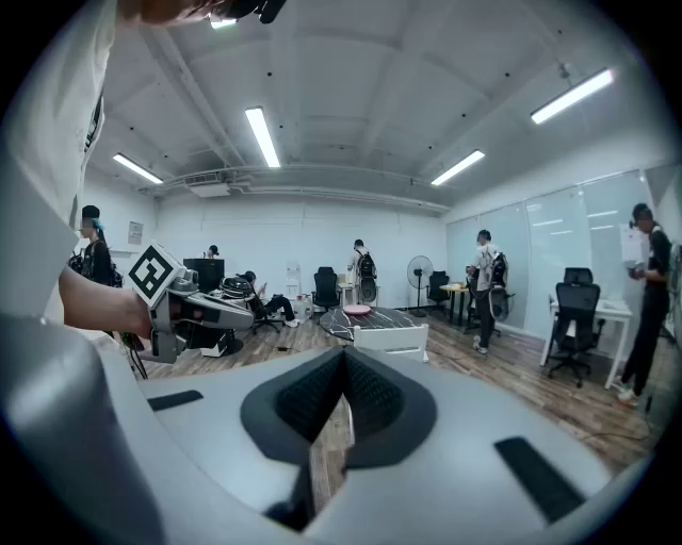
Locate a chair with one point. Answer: <390, 341>
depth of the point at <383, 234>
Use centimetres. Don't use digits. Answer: Three hundred seventy-nine centimetres
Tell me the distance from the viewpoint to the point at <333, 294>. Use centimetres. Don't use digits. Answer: Three hundred thirty-nine centimetres
